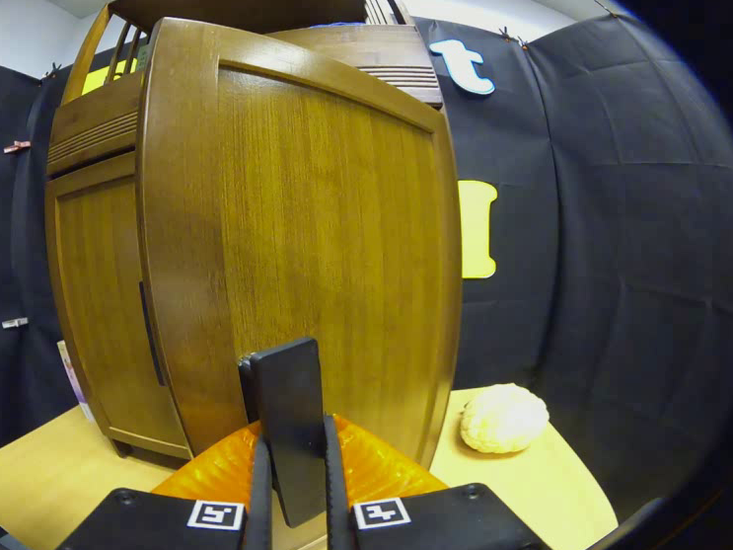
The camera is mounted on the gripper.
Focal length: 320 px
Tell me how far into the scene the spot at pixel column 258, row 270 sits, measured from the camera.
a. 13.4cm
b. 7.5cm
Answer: a
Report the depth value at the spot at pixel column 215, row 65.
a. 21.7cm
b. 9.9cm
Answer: b
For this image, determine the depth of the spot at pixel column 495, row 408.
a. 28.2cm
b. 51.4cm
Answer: b
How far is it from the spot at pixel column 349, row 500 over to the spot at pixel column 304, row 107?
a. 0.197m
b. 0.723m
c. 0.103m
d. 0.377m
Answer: a
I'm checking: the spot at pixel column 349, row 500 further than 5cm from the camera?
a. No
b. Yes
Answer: b
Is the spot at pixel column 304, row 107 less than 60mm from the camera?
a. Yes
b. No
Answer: b
